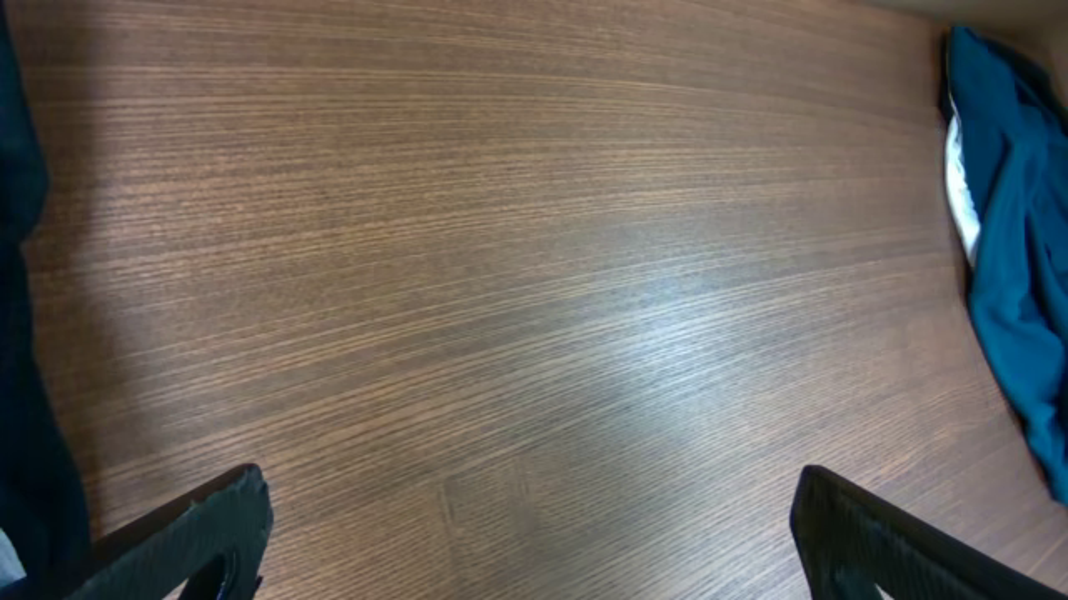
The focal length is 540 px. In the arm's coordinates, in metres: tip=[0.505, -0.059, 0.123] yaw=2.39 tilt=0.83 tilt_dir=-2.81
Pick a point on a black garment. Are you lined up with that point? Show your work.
Black garment: pixel (42, 499)
Going straight down, the gripper lands at: (374, 464)
Gap right in the image ≈ -0.096 m
Gap up in the image ≈ -0.009 m
Image right, in the arm's axes = (cos(yaw), sin(yaw)) = (cos(2.39), sin(2.39)) = (-0.731, 0.683)
Image up, in the arm's axes = (-sin(yaw), cos(yaw)) = (-0.683, -0.731)
Move = gap right * image right + gap up * image up = -0.096 * (-0.731, 0.683) + (-0.009) * (-0.683, -0.731) = (0.076, -0.059) m
Target = tip + move = (0.505, -0.059) + (0.076, -0.059) = (0.581, -0.118) m
Length of the move = sqrt(0.076^2 + (-0.059)^2) = 0.096 m
Lined up (within 0.02 m)? 0.096 >= 0.02, so no
